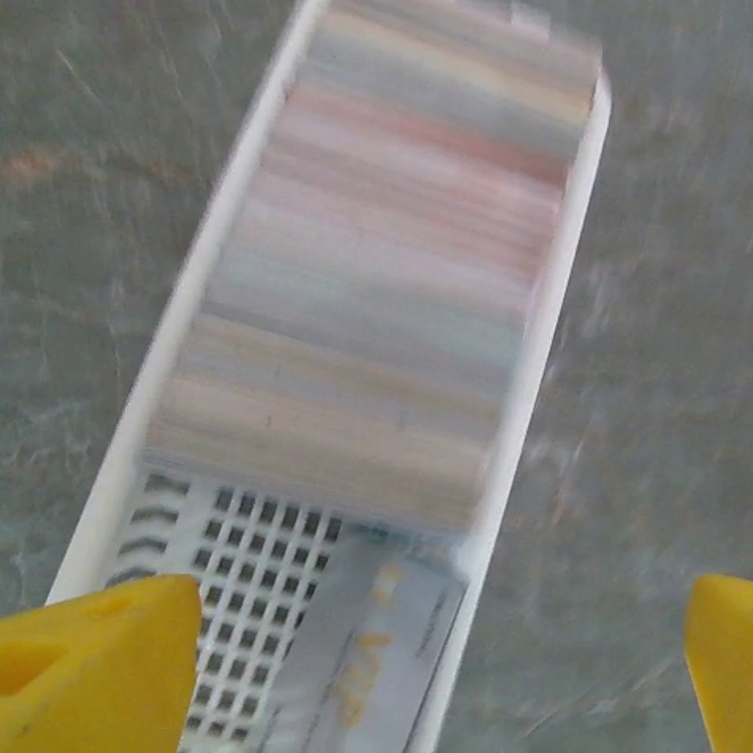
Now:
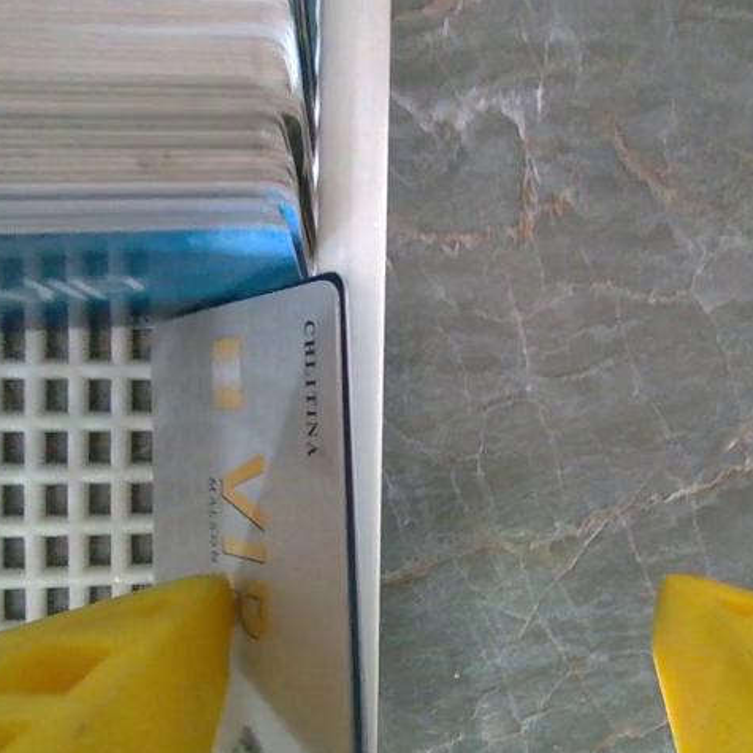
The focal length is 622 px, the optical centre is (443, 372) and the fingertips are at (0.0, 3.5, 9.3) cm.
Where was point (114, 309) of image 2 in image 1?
[324, 512]
